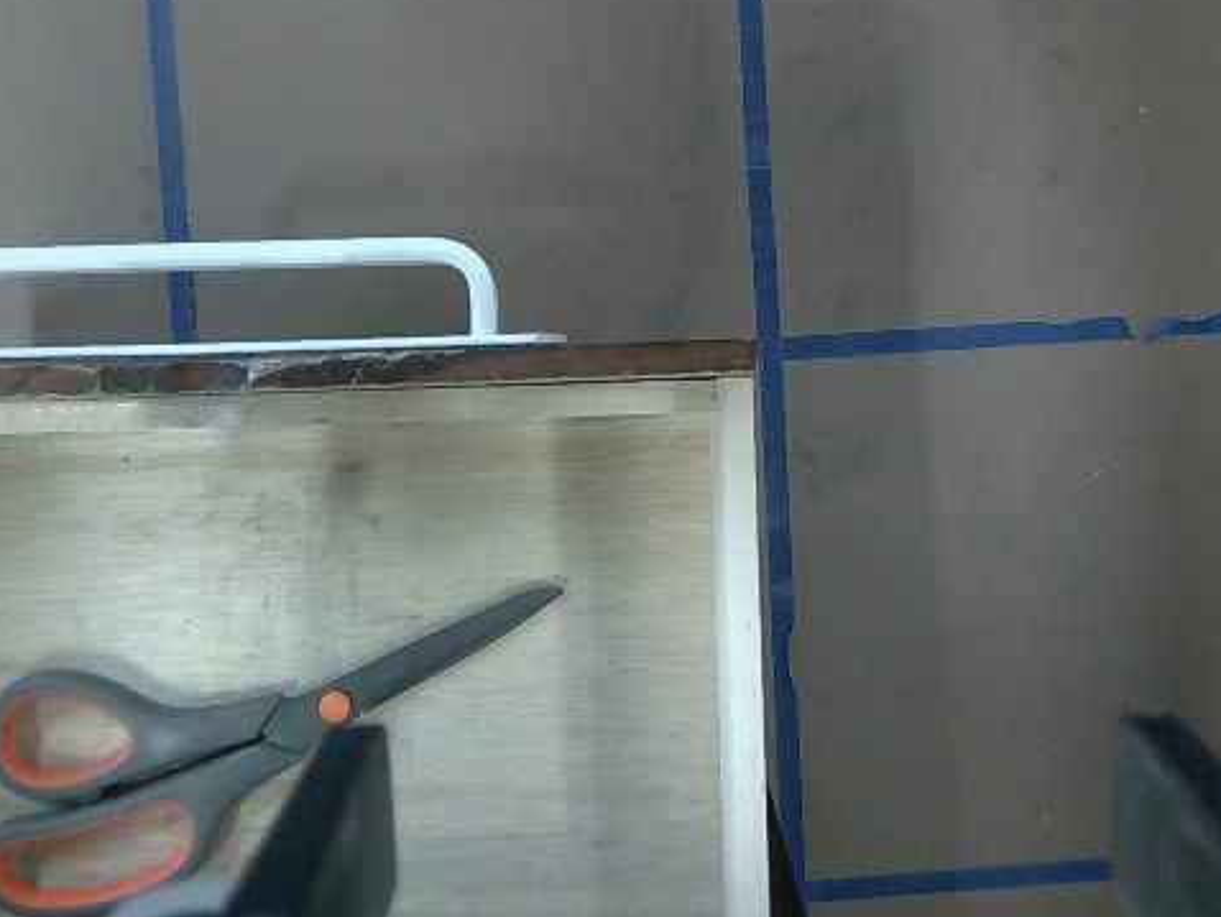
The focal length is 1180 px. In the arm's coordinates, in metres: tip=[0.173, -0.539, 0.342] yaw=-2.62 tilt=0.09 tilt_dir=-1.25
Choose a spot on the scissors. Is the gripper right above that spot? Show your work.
Scissors: pixel (151, 795)
Going straight down, the gripper lands at: (681, 479)
Error right in the picture ≈ -0.171 m
Error up in the picture ≈ -0.094 m
Picture right, in the arm's axes = (cos(yaw), sin(yaw)) = (cos(-2.62), sin(-2.62)) = (-0.867, -0.498)
Picture up, in the arm's axes = (-sin(yaw), cos(yaw)) = (0.498, -0.867)
Move = error right × picture right + error up × picture up = -0.171 × (-0.867, -0.498) + (-0.094) × (0.498, -0.867) = (0.101, 0.167) m
New position = tip + move = (0.173, -0.539) + (0.101, 0.167) = (0.274, -0.372) m
Distance to move = √(0.101² + 0.167²) = 0.195 m
Lined up (within 0.02 m)? 0.195 ≥ 0.02, so no
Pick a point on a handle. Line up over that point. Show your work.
Handle: pixel (134, 736)
Going straight down, the gripper lands at: (681, 479)
Error right in the picture ≈ -0.176 m
Error up in the picture ≈ -0.076 m
Picture right, in the arm's axes = (cos(yaw), sin(yaw)) = (cos(-2.62), sin(-2.62)) = (-0.867, -0.498)
Picture up, in the arm's axes = (-sin(yaw), cos(yaw)) = (0.498, -0.867)
Move = error right × picture right + error up × picture up = -0.176 × (-0.867, -0.498) + (-0.076) × (0.498, -0.867) = (0.115, 0.154) m
New position = tip + move = (0.173, -0.539) + (0.115, 0.154) = (0.288, -0.385) m
Distance to move = √(0.115² + 0.154²) = 0.192 m
Lined up before moving (within 0.02 m)? 0.192 ≥ 0.02, so no
